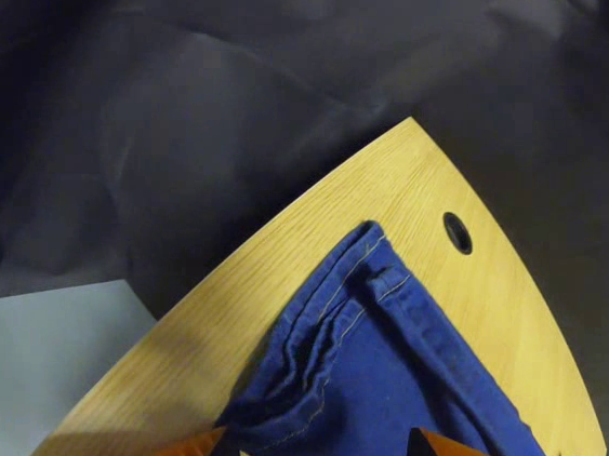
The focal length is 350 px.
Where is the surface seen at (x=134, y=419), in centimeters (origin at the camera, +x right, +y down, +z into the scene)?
(-7.7, 9.0, 11.6)

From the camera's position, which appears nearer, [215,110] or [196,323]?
[196,323]

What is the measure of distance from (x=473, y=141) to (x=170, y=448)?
459 mm

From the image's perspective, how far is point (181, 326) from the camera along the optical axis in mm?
155

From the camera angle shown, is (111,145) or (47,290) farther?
(47,290)

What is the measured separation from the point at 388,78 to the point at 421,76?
1.60 inches

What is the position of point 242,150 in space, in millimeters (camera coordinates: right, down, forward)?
(-98, -143, 540)

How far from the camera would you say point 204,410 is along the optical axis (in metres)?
0.136

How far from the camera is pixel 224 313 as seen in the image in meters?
0.172

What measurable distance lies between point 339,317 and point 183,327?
3.56 inches

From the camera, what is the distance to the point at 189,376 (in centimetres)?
14.3

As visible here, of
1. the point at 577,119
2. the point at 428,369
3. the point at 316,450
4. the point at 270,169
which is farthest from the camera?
the point at 270,169

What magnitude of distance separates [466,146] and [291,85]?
0.248 m

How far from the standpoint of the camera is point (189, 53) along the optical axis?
1.352 feet

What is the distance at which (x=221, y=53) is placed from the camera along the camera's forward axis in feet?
1.372

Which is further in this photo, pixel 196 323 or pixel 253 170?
pixel 253 170

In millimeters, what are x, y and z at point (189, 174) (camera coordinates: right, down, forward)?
(-192, -108, 561)

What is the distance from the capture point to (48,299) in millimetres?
686

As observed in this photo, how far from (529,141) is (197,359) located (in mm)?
435

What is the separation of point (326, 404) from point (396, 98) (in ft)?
1.300

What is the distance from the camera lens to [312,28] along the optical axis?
369 mm

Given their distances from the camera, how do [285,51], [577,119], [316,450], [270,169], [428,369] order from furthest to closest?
[270,169] → [285,51] → [577,119] → [428,369] → [316,450]

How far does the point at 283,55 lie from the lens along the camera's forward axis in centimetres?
41.0
